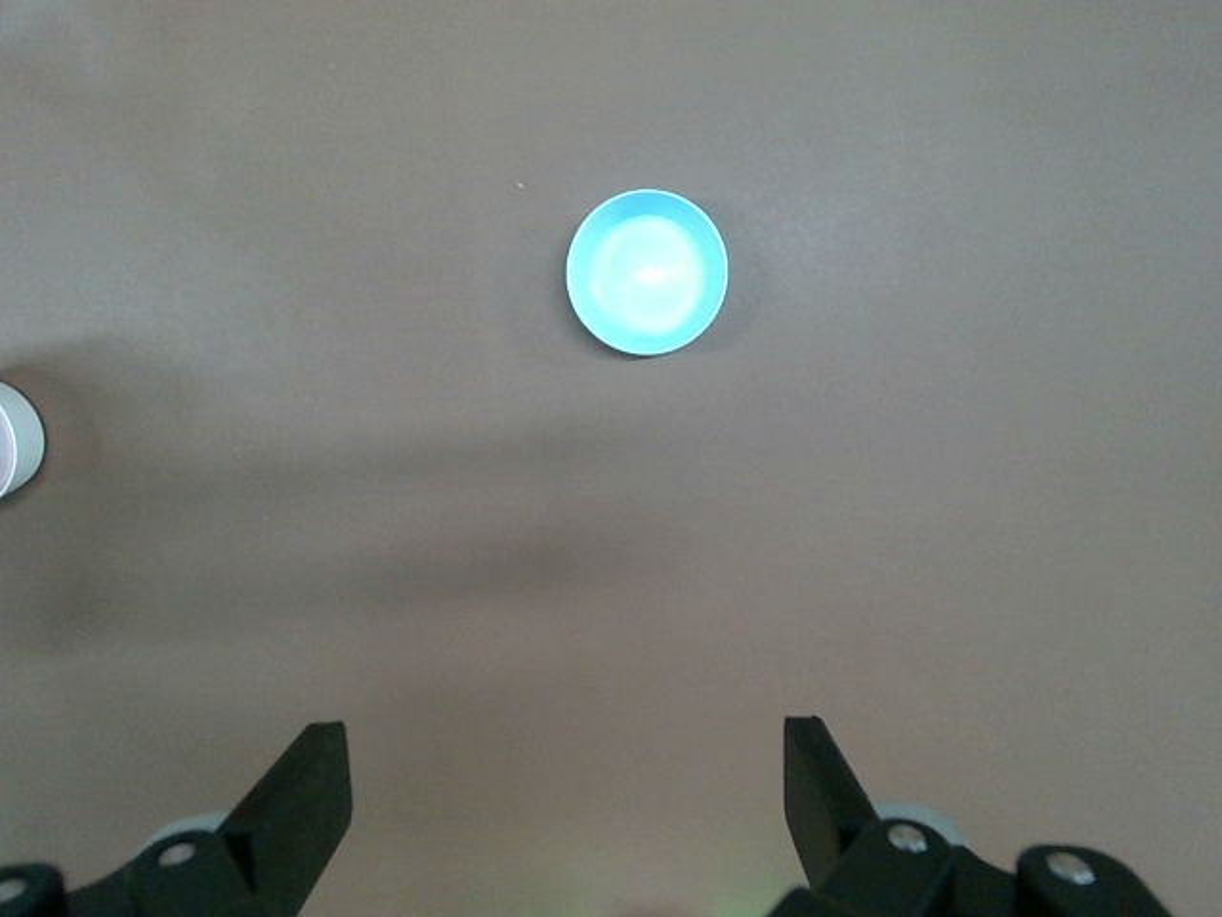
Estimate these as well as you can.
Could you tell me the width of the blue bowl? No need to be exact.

5 inches

